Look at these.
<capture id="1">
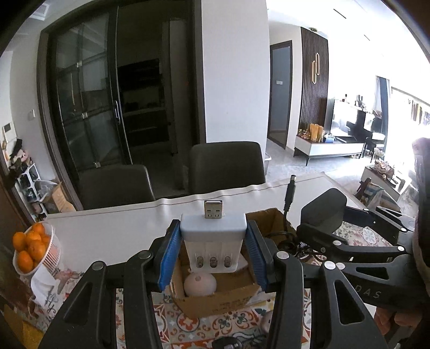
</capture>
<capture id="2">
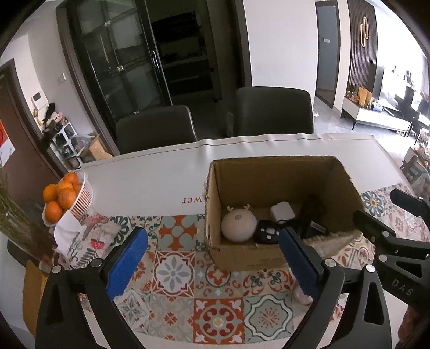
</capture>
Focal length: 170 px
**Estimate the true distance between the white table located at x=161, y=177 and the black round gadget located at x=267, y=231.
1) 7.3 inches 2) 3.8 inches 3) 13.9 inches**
3

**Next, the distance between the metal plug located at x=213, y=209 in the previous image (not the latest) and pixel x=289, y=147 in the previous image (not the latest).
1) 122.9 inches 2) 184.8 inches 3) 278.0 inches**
1

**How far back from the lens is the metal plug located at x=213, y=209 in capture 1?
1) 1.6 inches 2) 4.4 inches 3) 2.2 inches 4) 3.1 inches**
2

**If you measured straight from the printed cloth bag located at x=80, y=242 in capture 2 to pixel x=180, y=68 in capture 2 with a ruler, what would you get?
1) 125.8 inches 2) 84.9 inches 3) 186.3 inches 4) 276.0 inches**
1

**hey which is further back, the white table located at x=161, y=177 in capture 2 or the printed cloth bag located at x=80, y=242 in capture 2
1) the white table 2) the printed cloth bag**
1

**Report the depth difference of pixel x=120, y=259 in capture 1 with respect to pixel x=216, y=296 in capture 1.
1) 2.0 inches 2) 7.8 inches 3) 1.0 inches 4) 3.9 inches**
2

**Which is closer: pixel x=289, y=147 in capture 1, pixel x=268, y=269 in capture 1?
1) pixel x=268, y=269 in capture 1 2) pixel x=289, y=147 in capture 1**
1

